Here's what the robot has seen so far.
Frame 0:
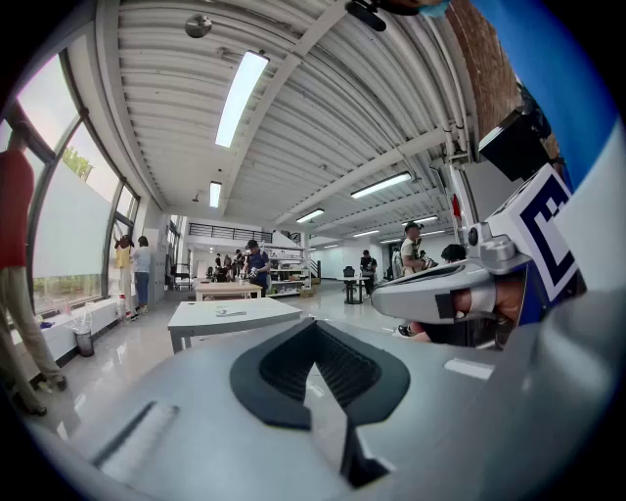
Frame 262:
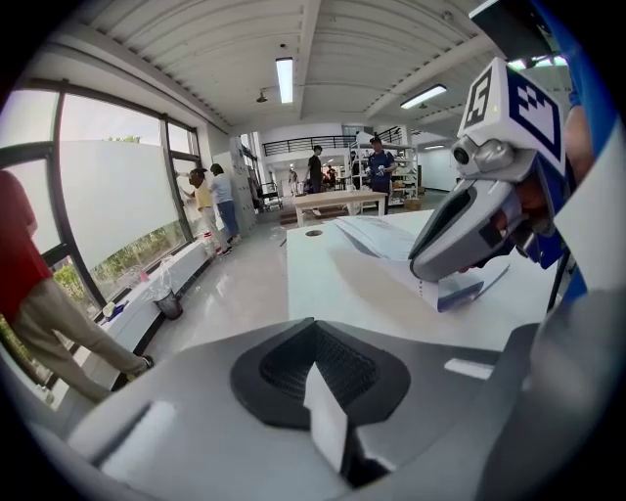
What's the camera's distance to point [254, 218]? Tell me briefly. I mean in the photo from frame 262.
Maybe 367 cm.
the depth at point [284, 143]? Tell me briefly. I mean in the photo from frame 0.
195 cm or so.
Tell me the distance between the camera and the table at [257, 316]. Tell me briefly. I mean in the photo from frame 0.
Roughly 84 cm.
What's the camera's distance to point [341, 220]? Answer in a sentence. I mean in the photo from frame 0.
I'd estimate 537 cm.
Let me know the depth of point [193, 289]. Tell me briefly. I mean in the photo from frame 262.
Depth: 154 cm.
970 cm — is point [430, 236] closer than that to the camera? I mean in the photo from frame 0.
yep
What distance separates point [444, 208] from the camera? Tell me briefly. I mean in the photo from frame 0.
About 407 cm from the camera.
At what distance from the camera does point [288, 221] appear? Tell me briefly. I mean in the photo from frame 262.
Around 365 cm.
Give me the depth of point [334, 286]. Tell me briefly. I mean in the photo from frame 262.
24 cm or so.
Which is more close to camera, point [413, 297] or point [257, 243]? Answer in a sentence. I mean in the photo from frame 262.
Point [413, 297] is nearer.
